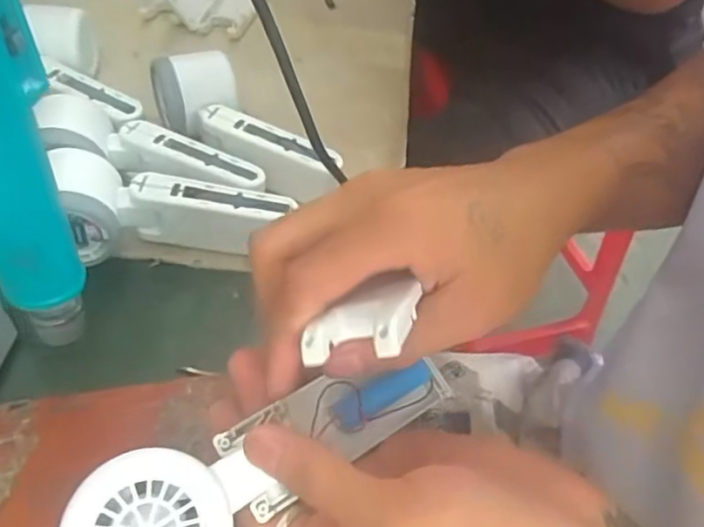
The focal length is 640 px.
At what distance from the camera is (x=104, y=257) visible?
0.405 meters

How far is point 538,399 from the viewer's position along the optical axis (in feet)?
1.680

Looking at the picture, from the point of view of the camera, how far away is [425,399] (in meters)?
0.296

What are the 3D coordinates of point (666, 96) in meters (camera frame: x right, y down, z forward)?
(0.183, -0.097, 0.374)

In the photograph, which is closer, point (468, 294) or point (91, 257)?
point (468, 294)

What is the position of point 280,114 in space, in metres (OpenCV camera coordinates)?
(-0.063, -0.131, 0.565)

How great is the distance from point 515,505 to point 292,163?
0.903 feet

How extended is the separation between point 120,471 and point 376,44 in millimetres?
465

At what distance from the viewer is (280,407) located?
0.272m

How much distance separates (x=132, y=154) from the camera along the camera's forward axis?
428mm

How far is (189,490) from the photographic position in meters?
0.228

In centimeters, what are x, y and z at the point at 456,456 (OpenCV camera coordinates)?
(4.3, 8.0, 26.7)

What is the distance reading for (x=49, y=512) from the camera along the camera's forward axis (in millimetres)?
276

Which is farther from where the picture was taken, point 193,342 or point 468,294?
point 193,342

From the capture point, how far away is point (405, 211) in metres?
0.247

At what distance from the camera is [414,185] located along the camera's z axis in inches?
10.10

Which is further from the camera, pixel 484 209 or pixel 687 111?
pixel 687 111

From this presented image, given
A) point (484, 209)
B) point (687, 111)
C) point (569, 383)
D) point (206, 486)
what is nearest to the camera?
point (206, 486)

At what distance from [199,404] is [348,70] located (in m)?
0.356

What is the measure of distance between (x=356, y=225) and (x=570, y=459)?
0.304 metres

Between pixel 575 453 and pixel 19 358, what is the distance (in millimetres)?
367

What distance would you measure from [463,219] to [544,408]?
0.995ft

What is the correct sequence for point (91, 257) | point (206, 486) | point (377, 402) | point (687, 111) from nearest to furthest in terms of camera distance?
point (206, 486), point (377, 402), point (687, 111), point (91, 257)
